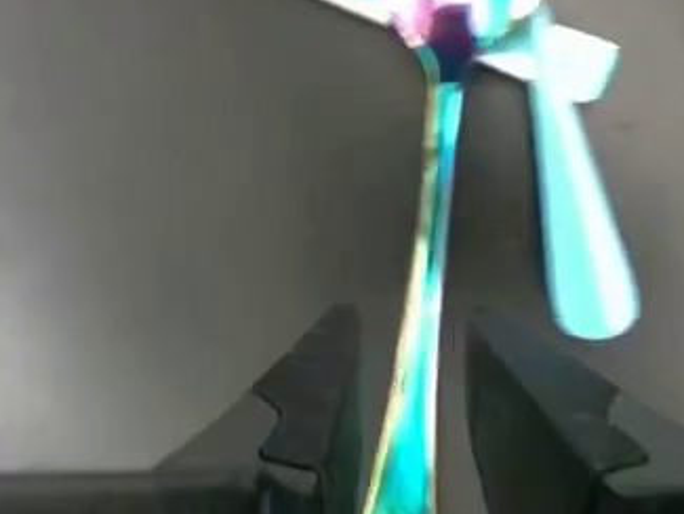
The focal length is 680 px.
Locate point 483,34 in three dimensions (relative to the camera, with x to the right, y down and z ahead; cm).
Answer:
(3.3, -5.1, 15.5)

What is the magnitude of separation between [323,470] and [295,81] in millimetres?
142

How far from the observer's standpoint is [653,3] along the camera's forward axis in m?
0.163

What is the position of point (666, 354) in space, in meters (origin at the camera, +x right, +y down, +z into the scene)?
(0.083, 0.025, 0.176)

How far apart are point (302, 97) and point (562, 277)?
0.271ft

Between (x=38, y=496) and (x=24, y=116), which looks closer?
(x=38, y=496)

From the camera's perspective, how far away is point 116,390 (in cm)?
21.1

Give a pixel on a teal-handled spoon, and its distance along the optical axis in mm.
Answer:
(575, 247), 163 mm

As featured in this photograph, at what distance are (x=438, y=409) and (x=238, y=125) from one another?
96 millimetres

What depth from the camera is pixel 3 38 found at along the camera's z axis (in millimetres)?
201

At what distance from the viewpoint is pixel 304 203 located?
7.46 inches

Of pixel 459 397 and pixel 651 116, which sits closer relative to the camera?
pixel 651 116

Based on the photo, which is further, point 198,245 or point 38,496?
point 198,245

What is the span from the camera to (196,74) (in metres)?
0.190

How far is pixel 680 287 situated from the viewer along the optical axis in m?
0.173

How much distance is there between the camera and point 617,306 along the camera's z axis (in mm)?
161

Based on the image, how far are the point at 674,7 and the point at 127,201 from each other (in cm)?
15.5

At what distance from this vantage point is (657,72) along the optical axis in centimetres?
16.5
